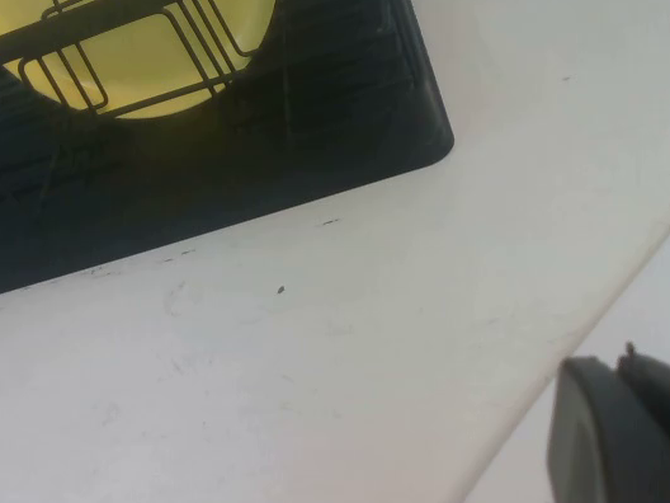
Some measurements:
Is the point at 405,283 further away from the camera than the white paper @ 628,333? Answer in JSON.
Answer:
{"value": true}
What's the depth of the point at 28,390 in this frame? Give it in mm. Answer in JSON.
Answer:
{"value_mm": 363}
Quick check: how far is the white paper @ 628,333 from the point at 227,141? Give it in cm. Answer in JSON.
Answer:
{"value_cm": 24.4}
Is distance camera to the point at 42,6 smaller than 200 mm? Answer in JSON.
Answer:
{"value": false}
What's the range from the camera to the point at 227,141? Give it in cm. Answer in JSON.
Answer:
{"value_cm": 43.5}
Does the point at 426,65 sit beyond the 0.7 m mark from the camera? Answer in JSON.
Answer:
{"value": false}
